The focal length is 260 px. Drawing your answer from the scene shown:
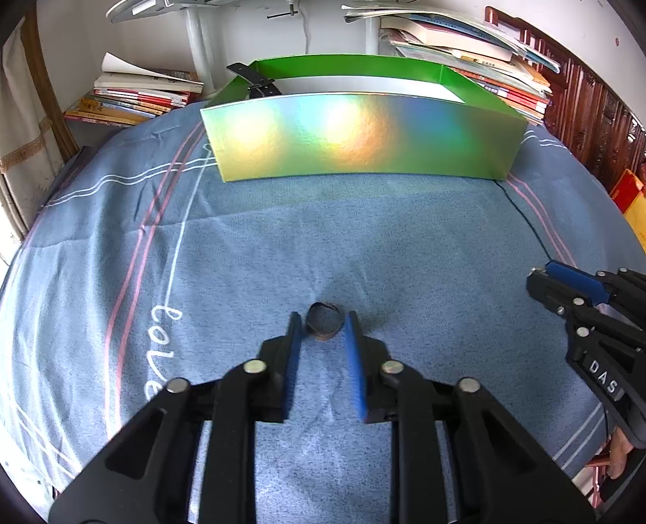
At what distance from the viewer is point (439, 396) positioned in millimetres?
65

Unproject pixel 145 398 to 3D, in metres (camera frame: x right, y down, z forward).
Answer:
(-0.100, 0.079, 0.102)

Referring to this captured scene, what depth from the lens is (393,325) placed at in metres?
0.13

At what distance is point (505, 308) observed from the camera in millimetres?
129

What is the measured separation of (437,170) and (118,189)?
34.1 cm

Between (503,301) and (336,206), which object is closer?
(503,301)

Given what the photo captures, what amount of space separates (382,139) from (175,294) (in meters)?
0.18

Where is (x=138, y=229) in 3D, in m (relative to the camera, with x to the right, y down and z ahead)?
(-0.162, -0.028, 0.180)

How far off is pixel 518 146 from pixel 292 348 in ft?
0.81

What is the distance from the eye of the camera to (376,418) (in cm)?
6.4

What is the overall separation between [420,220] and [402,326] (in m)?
0.08

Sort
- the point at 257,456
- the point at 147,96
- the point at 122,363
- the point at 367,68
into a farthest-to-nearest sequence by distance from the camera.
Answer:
1. the point at 147,96
2. the point at 367,68
3. the point at 122,363
4. the point at 257,456

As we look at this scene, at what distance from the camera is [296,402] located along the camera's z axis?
108 mm

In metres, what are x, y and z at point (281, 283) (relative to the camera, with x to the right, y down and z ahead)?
(-0.024, 0.013, 0.147)

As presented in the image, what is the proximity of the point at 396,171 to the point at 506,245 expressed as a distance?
109 mm

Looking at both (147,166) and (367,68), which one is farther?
(367,68)

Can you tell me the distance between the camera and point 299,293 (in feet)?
0.47

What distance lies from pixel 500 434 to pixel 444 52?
0.44 metres

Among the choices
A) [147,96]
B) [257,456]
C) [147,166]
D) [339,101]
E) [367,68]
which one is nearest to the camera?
[257,456]

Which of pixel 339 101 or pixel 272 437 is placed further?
pixel 339 101

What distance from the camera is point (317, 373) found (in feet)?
0.38

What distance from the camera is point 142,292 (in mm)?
145

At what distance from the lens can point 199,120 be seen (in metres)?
0.31
